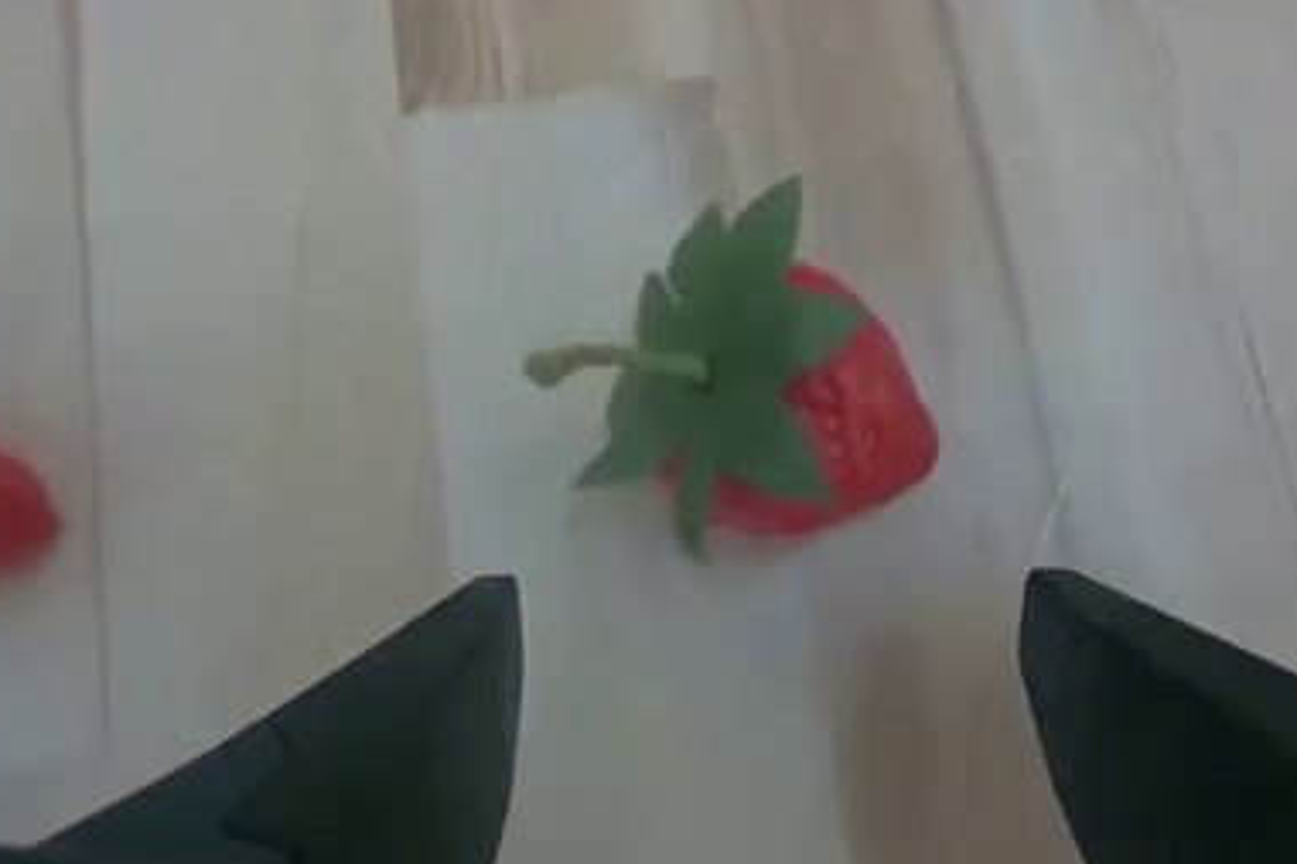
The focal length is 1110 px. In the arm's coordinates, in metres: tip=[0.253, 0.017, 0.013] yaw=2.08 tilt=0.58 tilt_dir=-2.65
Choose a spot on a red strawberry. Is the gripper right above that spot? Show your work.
Red strawberry: pixel (766, 401)
Going straight down, the gripper lands at: (749, 624)
Offset right in the picture ~ 0.000 m
Offset up in the picture ~ 0.023 m
Picture right, in the arm's axes = (cos(yaw), sin(yaw)) = (cos(2.08), sin(2.08)) = (-0.487, 0.873)
Picture up, in the arm's axes = (-sin(yaw), cos(yaw)) = (-0.873, -0.487)
Move = offset right * picture right + offset up * picture up = 0.000 * (-0.487, 0.873) + 0.023 * (-0.873, -0.487) = (-0.020, -0.011) m
Goal = tip + move = (0.253, 0.017) + (-0.020, -0.011) = (0.233, 0.006) m
Distance to move = sqrt((-0.020)**2 + (-0.011)**2) = 0.023 m
Lined up (within 0.02 m)? 0.023 >= 0.02, so no
